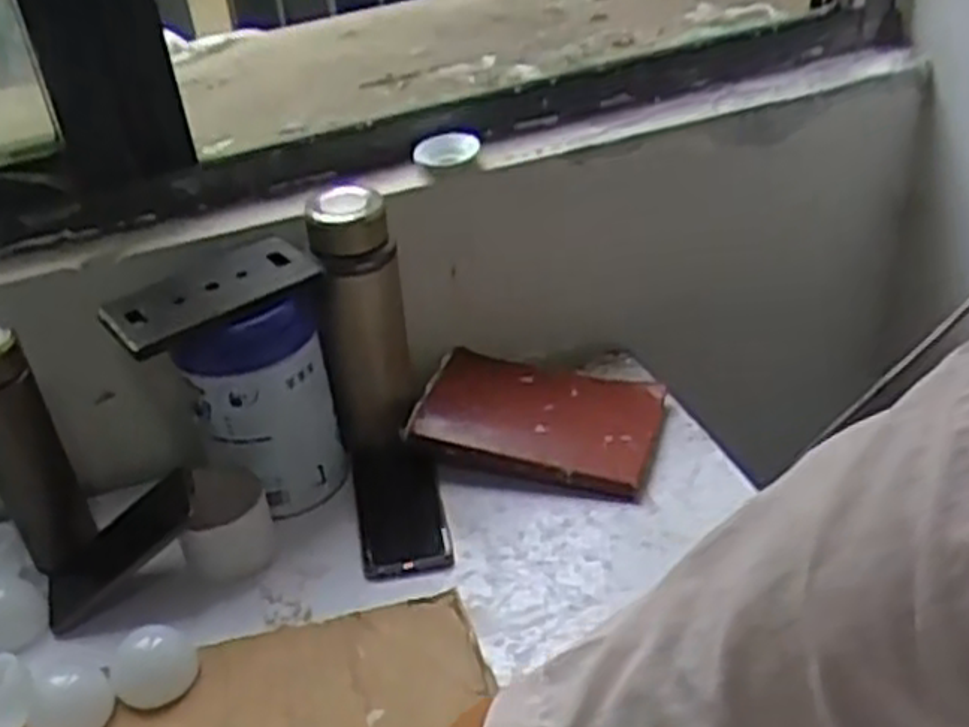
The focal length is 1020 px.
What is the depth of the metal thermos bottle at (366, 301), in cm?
91.7
